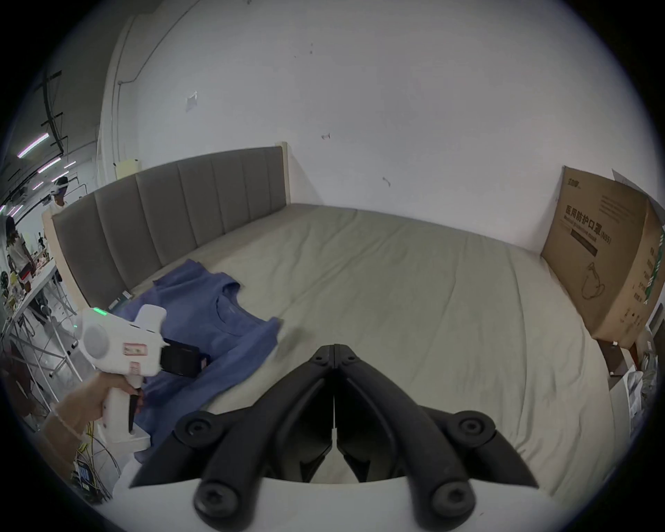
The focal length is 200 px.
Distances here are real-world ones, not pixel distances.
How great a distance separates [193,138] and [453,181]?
6.795 feet

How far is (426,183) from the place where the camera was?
81.5 cm

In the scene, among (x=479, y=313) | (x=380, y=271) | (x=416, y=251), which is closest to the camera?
(x=479, y=313)

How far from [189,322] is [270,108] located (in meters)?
1.218

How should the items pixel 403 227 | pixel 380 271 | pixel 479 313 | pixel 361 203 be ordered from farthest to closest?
1. pixel 361 203
2. pixel 403 227
3. pixel 380 271
4. pixel 479 313

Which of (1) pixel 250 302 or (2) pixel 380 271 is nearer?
(1) pixel 250 302

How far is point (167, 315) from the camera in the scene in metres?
0.355

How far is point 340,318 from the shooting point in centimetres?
37.6

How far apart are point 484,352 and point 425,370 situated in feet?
0.457

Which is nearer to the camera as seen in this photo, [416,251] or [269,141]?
[416,251]

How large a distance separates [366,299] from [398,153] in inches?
29.66

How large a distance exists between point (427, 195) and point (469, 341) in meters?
0.748

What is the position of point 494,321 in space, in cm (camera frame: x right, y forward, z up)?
(37.0, 33.9, -12.6)

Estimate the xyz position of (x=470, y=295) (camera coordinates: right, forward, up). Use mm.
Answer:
(352, 419, -73)

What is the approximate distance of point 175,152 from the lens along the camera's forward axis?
144.0 cm

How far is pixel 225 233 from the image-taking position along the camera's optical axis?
31.01 inches

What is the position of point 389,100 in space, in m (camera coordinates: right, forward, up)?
(0.264, 0.677, 0.769)

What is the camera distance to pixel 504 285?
44.2 cm

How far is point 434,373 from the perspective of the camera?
0.264 metres

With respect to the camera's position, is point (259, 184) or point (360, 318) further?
point (259, 184)

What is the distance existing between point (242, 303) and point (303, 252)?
256 mm

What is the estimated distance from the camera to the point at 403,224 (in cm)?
81.6

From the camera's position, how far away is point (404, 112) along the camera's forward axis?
26.82 inches
